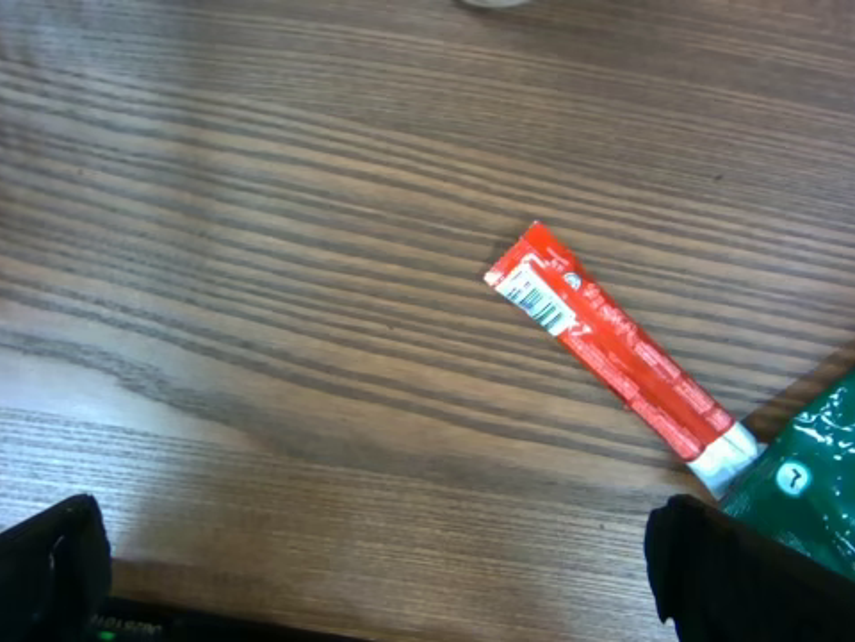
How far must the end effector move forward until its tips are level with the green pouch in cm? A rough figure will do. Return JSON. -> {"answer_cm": 12}
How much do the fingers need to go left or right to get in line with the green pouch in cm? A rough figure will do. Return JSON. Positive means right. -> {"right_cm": 20}
